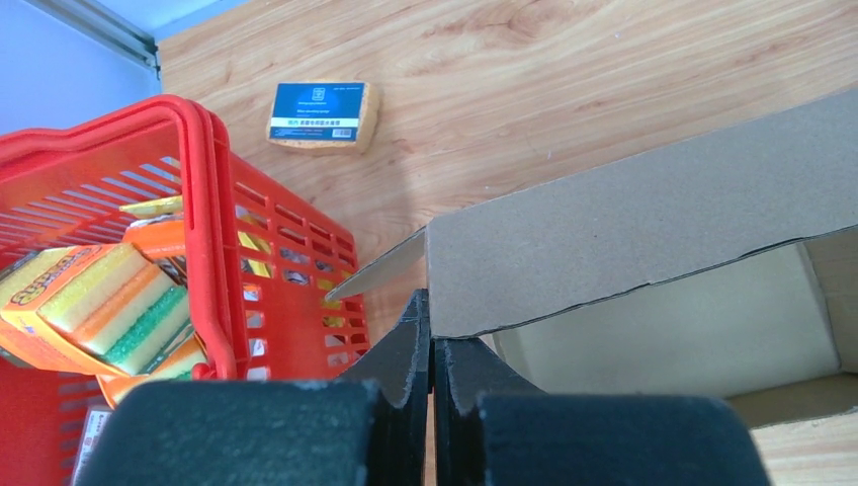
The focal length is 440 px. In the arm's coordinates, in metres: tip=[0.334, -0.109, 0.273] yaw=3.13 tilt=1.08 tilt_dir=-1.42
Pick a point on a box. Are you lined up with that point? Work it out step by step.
Box: pixel (597, 240)
Where the gripper would land if lowered straight down: (516, 311)
Gap right in the image ~ 0.052 m
Gap up in the image ~ 0.013 m
Image right, in the arm's axes = (cos(yaw), sin(yaw)) = (cos(3.13), sin(3.13)) = (-1.000, 0.012)
Image up, in the arm's axes = (-sin(yaw), cos(yaw)) = (-0.012, -1.000)
Move = gap right * image right + gap up * image up = 0.052 * (-1.000, 0.012) + 0.013 * (-0.012, -1.000) = (-0.052, -0.012) m
Target = tip + move = (0.334, -0.109) + (-0.052, -0.012) = (0.282, -0.121) m
Distance to move = sqrt((-0.052)**2 + (-0.012)**2) = 0.053 m
Lined up (within 0.02 m)? 0.053 >= 0.02, so no
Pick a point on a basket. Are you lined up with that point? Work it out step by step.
Basket: pixel (150, 152)
Where the gripper would land if lowered straight down: (516, 311)
Gap right in the image ~ -0.183 m
Gap up in the image ~ 0.086 m
Image right, in the arm's axes = (cos(yaw), sin(yaw)) = (cos(3.13), sin(3.13)) = (-1.000, 0.012)
Image up, in the arm's axes = (-sin(yaw), cos(yaw)) = (-0.012, -1.000)
Move = gap right * image right + gap up * image up = -0.183 * (-1.000, 0.012) + 0.086 * (-0.012, -1.000) = (0.182, -0.088) m
Target = tip + move = (0.334, -0.109) + (0.182, -0.088) = (0.516, -0.197) m
Distance to move = sqrt(0.182**2 + (-0.088)**2) = 0.202 m
Lined up (within 0.02 m)? 0.202 >= 0.02, so no
